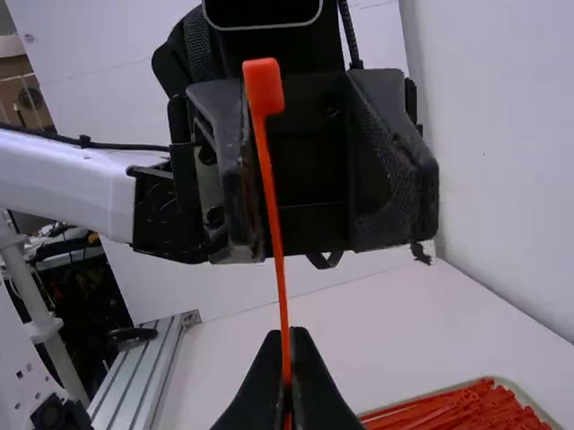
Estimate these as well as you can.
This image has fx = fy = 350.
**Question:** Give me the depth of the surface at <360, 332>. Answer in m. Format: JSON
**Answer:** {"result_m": 0.677}

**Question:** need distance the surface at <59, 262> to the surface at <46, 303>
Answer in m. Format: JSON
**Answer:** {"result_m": 0.215}

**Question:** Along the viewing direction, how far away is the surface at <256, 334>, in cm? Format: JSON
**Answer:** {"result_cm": 75.6}

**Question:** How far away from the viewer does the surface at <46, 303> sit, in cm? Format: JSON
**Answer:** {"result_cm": 165.1}

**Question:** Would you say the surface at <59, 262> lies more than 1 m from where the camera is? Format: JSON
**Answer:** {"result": true}

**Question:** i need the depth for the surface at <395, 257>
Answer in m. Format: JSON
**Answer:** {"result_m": 0.889}

